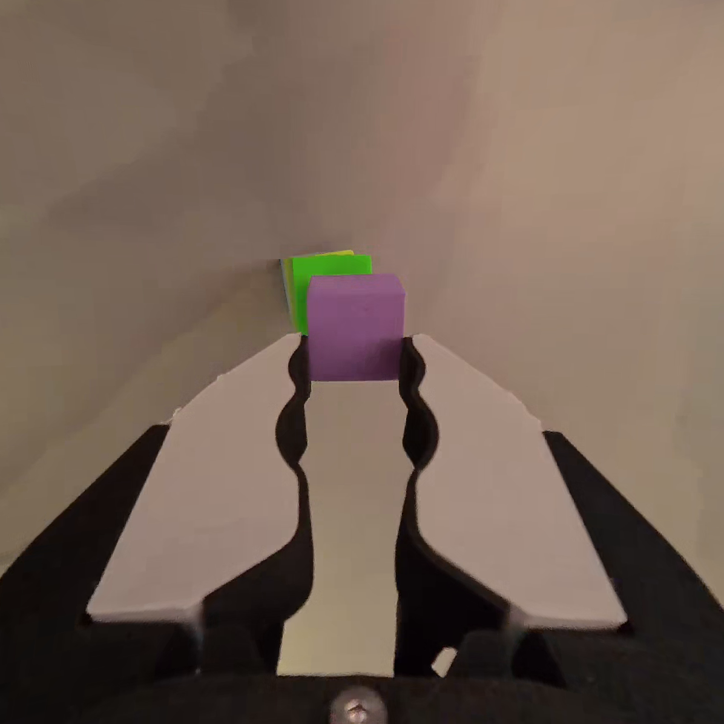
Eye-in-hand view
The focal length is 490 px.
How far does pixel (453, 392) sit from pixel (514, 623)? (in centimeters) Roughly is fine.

About 5 cm apart.

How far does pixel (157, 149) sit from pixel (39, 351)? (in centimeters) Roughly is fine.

About 10 cm apart.

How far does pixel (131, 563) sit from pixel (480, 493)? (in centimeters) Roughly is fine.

About 5 cm apart.

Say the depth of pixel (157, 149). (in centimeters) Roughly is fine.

About 21 cm.

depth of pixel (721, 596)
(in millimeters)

Somewhere near 318 mm.

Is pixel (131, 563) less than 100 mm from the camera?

yep

